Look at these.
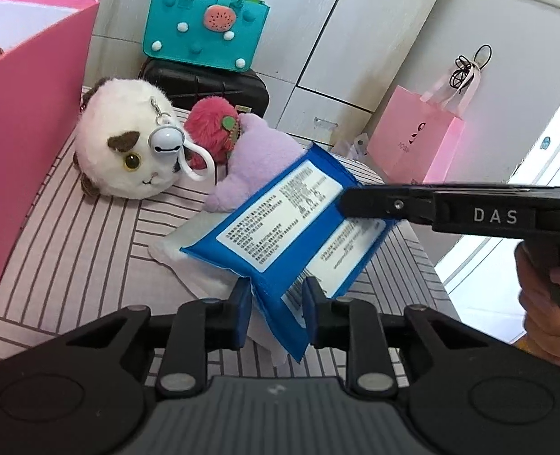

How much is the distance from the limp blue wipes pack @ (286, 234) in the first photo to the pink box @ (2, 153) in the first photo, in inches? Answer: Approximately 5.6 inches
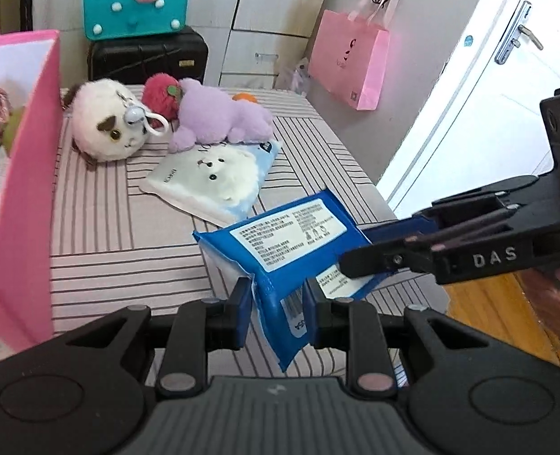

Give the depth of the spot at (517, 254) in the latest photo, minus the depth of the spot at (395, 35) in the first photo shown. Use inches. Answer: -32.6 inches
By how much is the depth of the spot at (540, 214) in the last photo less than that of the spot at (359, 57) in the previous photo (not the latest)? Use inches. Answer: 34.2 inches
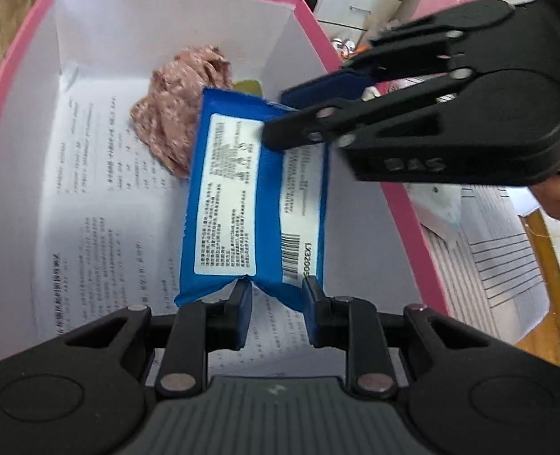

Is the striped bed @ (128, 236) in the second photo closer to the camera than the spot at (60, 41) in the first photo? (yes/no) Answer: No
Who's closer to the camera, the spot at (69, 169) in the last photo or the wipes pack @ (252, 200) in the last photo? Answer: The wipes pack @ (252, 200) in the last photo
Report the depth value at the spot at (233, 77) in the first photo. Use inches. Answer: Approximately 31.5 inches
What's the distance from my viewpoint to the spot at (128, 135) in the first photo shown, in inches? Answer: Approximately 6.6 inches
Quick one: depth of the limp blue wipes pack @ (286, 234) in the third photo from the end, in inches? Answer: Approximately 6.7 inches
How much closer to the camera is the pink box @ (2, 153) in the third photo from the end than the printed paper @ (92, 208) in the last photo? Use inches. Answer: 3.6 inches
